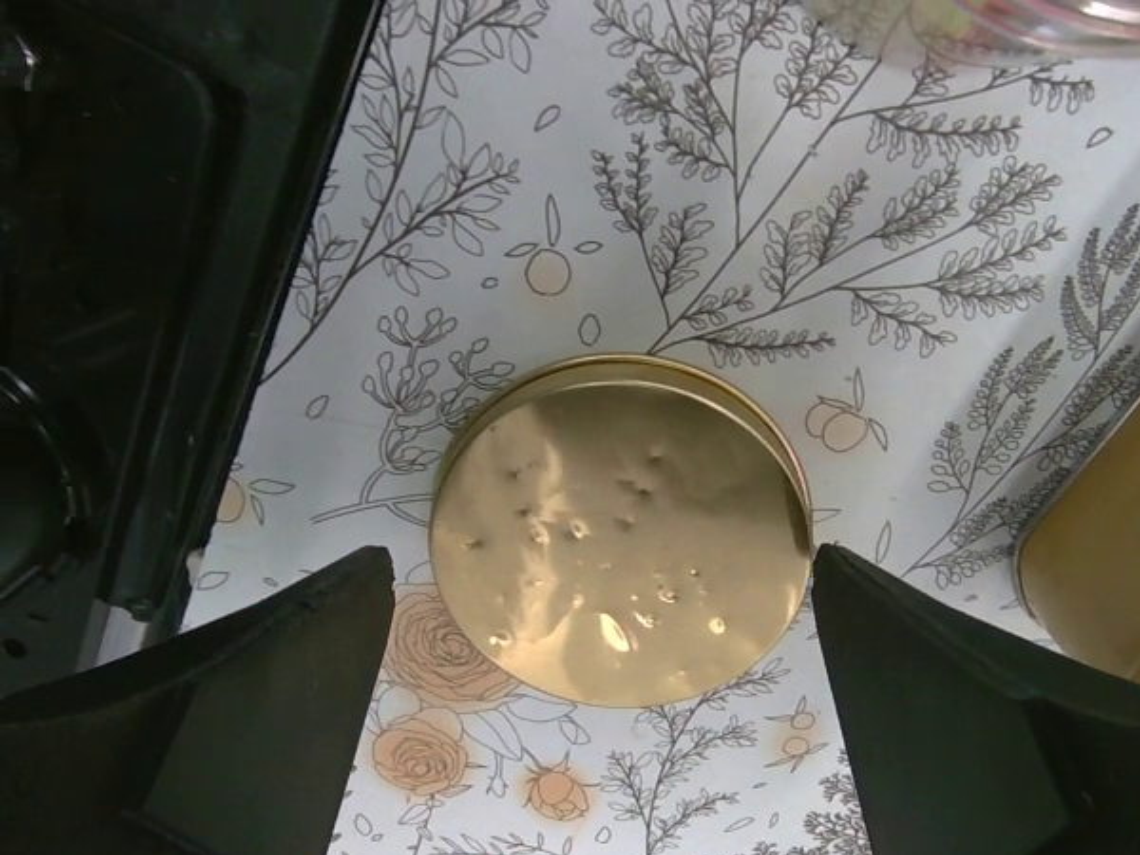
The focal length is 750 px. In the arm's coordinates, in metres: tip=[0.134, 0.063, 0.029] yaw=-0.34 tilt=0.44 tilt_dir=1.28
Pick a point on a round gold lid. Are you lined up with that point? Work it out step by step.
Round gold lid: at (622, 512)
Where the gripper would land: (601, 560)
Offset right in the picture ≈ 0.004 m
Offset up in the picture ≈ 0.013 m
Picture right, in the arm's axes = (cos(yaw), sin(yaw)) = (cos(-0.34), sin(-0.34)) = (0.943, -0.333)
Picture up, in the arm's axes = (-sin(yaw), cos(yaw)) = (0.333, 0.943)
Move = offset right * picture right + offset up * picture up = 0.004 * (0.943, -0.333) + 0.013 * (0.333, 0.943) = (0.008, 0.011) m
Target = tip + move = (0.134, 0.063) + (0.008, 0.011) = (0.142, 0.074) m
Length of the move = sqrt(0.008^2 + 0.011^2) = 0.014 m
Lined up (within 0.02 m)? 0.014 < 0.02, so yes
